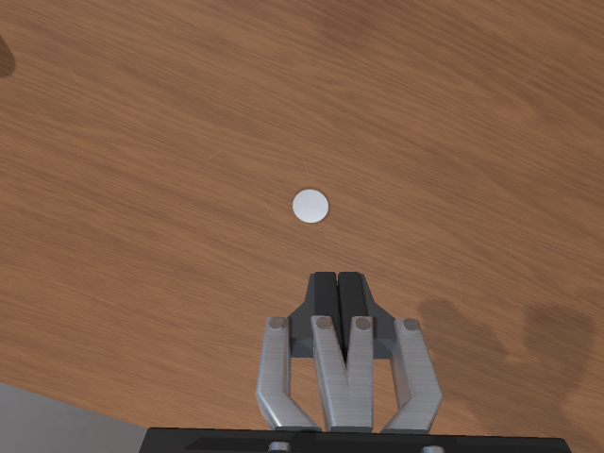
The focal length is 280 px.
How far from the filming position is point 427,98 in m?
0.16

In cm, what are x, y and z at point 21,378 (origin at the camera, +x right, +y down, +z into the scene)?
(-35.3, 19.2, 35.4)

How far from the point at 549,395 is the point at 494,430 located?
73mm

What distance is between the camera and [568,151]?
0.17 metres

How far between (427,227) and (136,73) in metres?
0.22

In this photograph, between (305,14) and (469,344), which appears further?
(469,344)

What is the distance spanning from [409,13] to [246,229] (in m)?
0.17

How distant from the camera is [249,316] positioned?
0.26m

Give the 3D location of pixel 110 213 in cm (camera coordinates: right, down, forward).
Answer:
(-15.2, -1.0, 22.4)

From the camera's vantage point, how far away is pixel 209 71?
0.17 meters

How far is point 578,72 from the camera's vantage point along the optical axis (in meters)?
0.15

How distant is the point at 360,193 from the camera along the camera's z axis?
0.640ft

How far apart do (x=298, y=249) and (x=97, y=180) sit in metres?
0.16

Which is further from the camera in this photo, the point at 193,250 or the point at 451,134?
the point at 193,250

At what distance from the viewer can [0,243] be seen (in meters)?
0.25

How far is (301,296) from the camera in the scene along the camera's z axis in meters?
0.24
